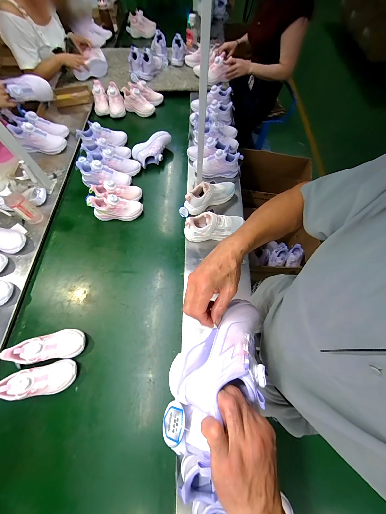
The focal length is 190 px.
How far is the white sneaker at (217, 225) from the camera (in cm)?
71.3
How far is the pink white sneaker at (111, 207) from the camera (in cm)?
78.7
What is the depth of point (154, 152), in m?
0.88
